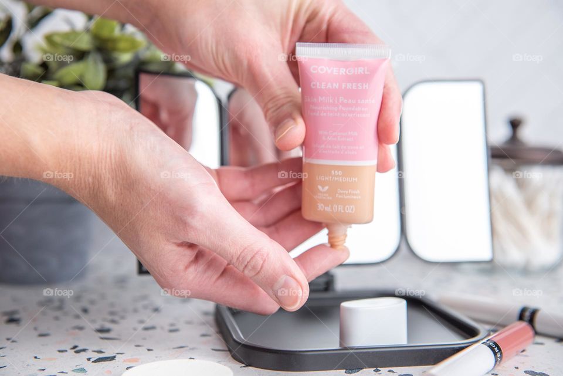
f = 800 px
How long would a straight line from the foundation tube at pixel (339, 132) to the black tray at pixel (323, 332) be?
Looks like 126 mm.
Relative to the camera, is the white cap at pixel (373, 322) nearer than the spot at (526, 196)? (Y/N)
Y.
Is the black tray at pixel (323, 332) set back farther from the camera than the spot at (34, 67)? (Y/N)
N.
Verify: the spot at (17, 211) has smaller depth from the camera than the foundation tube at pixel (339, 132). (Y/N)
N.
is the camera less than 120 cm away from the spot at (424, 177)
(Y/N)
Y.
